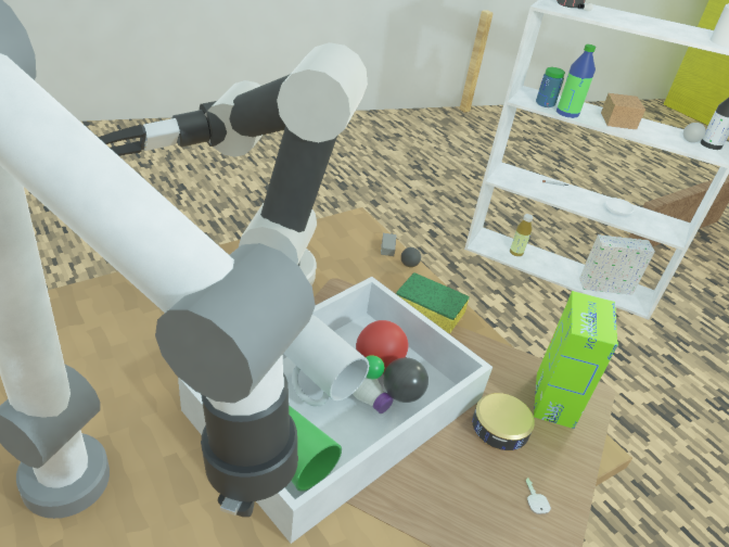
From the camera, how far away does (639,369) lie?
1.992m

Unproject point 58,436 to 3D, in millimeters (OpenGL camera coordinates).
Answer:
(-345, -184, -692)

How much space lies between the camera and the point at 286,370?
100.1 centimetres

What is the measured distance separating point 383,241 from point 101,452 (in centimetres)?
67.8

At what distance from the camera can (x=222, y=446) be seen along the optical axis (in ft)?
1.678

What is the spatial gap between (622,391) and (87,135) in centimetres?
179.9

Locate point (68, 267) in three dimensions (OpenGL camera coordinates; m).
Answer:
(-0.978, 0.019, -2.036)

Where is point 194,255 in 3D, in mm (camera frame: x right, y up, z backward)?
(-121, 13, -444)

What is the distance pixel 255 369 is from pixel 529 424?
616 mm

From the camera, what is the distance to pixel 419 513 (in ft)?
2.757

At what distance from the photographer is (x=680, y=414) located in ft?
6.134

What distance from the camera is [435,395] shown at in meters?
1.000

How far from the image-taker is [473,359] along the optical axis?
0.972m

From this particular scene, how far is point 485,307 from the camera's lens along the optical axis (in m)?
2.133

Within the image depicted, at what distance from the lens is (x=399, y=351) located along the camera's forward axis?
0.979 meters

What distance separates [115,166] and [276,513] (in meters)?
0.510

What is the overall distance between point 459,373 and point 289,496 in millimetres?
366
